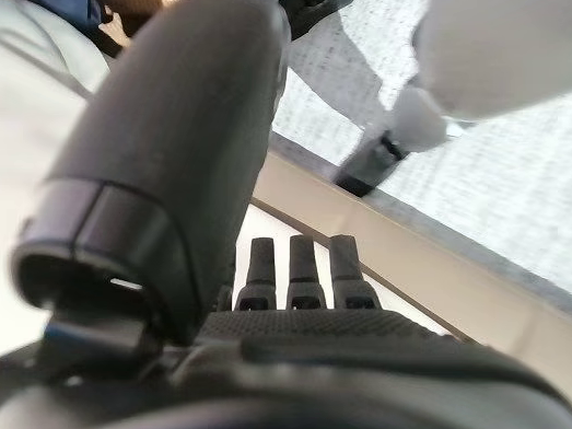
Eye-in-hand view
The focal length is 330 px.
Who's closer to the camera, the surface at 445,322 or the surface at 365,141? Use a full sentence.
Between the surface at 445,322 and the surface at 365,141, the one closer to the camera is the surface at 445,322.

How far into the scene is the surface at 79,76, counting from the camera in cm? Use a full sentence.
Measured from the camera, the surface at 79,76 is 44.6 cm away.

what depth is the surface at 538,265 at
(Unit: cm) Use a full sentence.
The surface at 538,265 appears at a camera distance of 59.1 cm.

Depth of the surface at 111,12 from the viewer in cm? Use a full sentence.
The surface at 111,12 appears at a camera distance of 50.2 cm.

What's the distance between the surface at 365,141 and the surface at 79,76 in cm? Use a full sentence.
The distance from the surface at 365,141 to the surface at 79,76 is 46.0 cm.

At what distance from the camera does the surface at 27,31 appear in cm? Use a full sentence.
The surface at 27,31 is at a depth of 44.0 cm.

